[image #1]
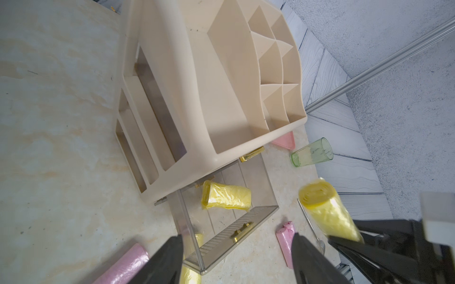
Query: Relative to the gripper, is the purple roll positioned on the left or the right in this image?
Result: left
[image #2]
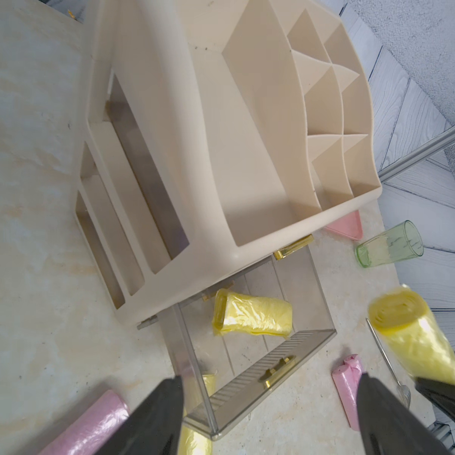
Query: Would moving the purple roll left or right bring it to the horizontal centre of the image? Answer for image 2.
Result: right
